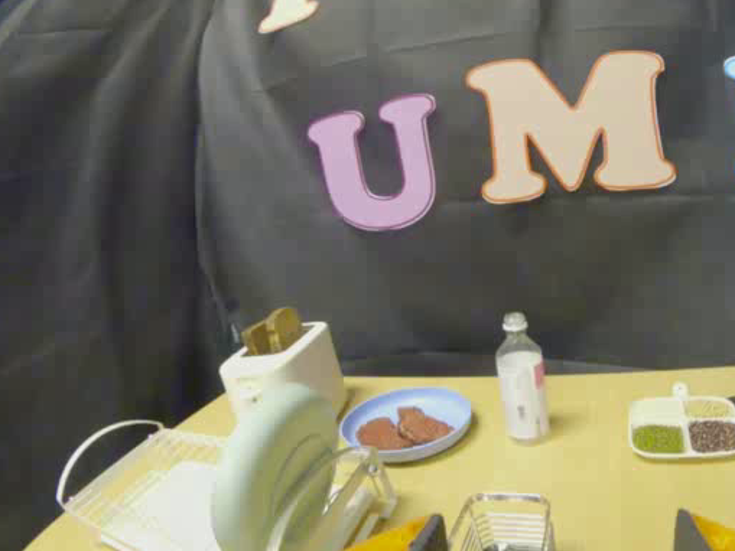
Operator: How far are the point at (598, 98) and the point at (223, 157) from each other, in inches? Format: JSON
Robot: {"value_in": 34.4}
Operator: Depth reading at the point at (263, 260), in inches? Format: JSON
Robot: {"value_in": 45.5}
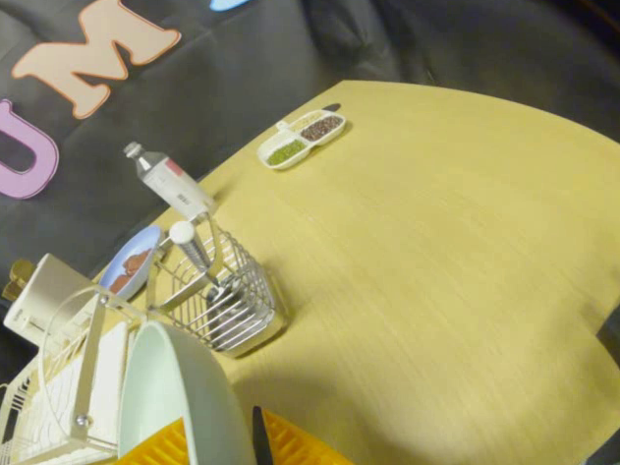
Operator: How far are the point at (310, 126) and the point at (429, 393) from each other, in inches? Format: JSON
Robot: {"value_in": 19.4}
Operator: Depth reading at the point at (68, 76), in inches? Format: JSON
Robot: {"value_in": 21.3}
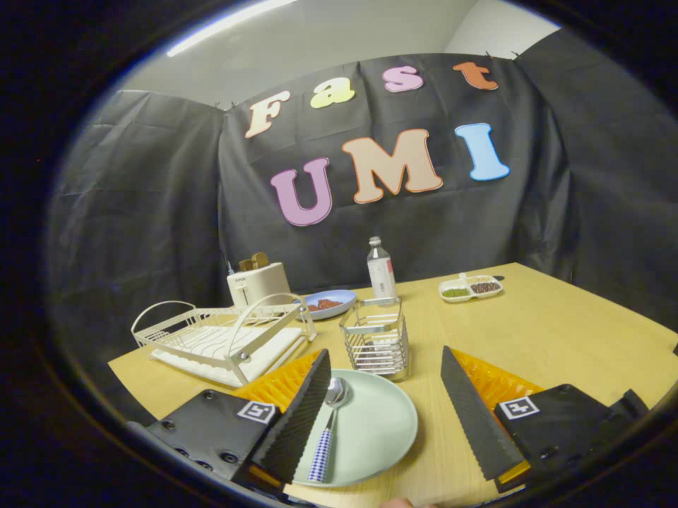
Operator: How far are the point at (578, 324) and the point at (546, 379) from each other, in inches? Format: JSON
Robot: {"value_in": 5.9}
Operator: Depth reading at the point at (263, 137), in inches? Format: JSON
Robot: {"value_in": 39.9}
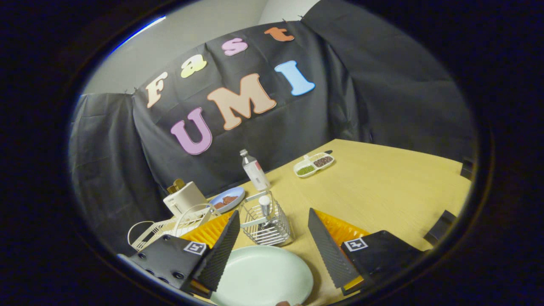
Operator: How far are the point at (336, 197) and the point at (304, 95) from each other, in inches? Format: JSON
Robot: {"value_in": 27.2}
Operator: Depth reading at the point at (293, 108), in inches? Format: JSON
Robot: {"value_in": 30.1}
